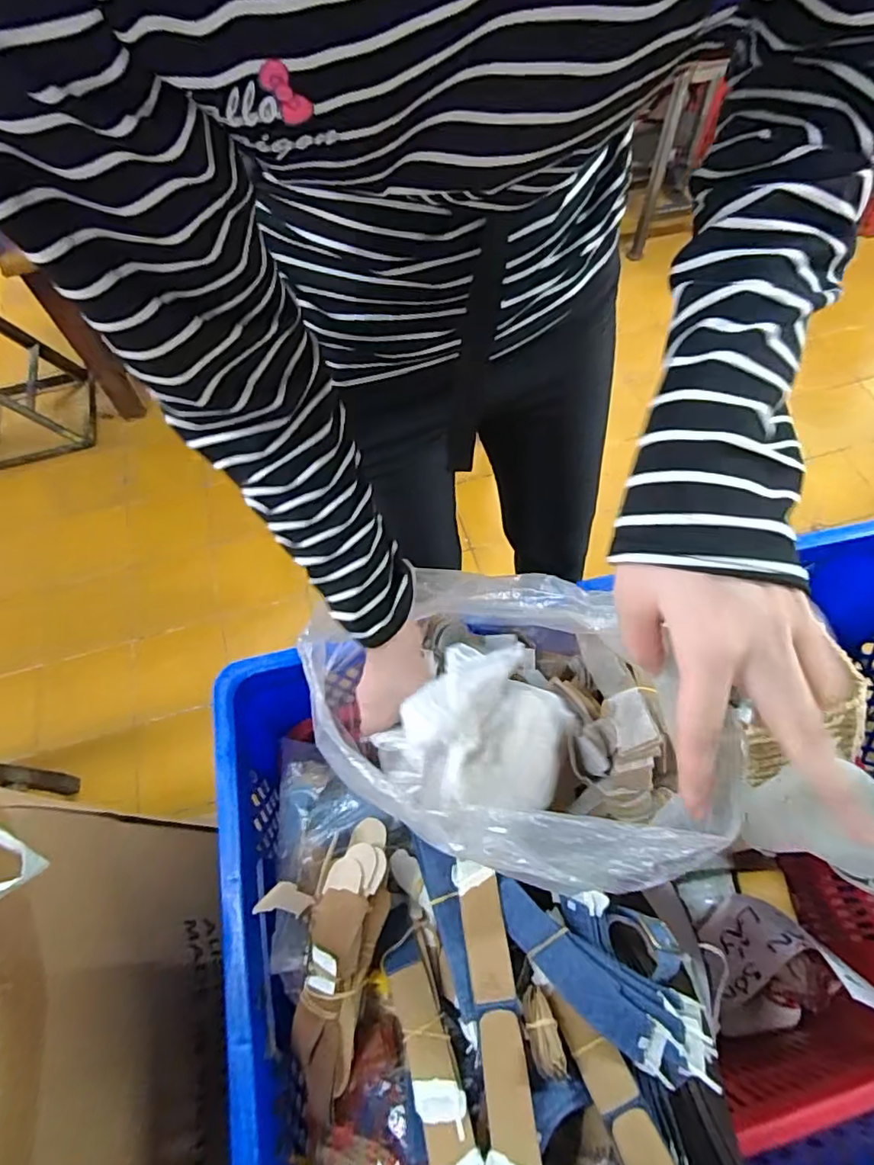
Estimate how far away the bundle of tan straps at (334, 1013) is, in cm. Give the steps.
Opposite edges: (378, 819), (308, 1116)
Actual span ~ 23.6 cm
Apparent span = sqrt((378 - 308)**2 + (1116 - 819)**2) = 305 px
Focal length ~ 580 px
Distance from the camera = focal length * actual span / apparent span = 580 * 23.6 / 305 = 44.9 cm
